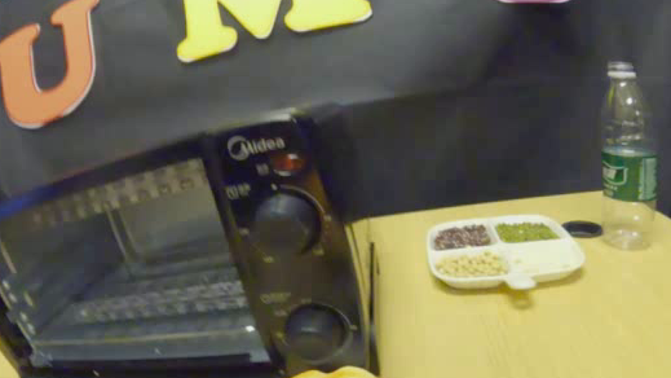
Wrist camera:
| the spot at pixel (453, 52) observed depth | 653 mm. |
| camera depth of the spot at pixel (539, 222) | 455 mm. |
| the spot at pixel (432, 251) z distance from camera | 436 mm. |
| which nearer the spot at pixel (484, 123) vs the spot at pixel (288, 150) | The spot at pixel (288, 150). |
